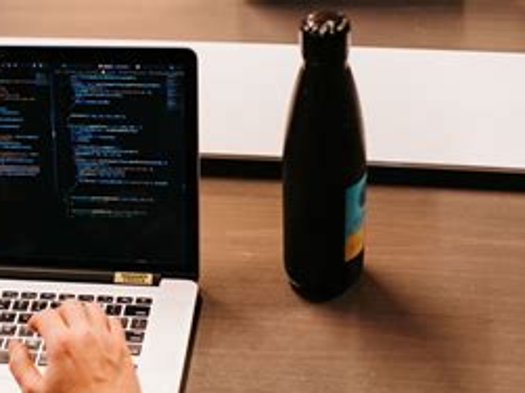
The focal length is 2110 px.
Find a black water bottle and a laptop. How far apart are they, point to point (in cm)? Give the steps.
Black water bottle: at (325, 166), depth ≈ 213.5 cm
Laptop: at (38, 222), depth ≈ 225.1 cm
Difference across the image ≈ 29.6 cm
Depth difference = 225.1 - 213.5 = 11.6 cm
Straight-line distance = √(difference across the image² + depth difference²) = √(29.6² + 11.6²) = 31.8 cm
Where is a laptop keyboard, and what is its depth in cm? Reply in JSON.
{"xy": [9, 320], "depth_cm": 221.5}
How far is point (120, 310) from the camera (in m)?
2.21
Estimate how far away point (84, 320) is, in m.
2.13
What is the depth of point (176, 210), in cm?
220.1
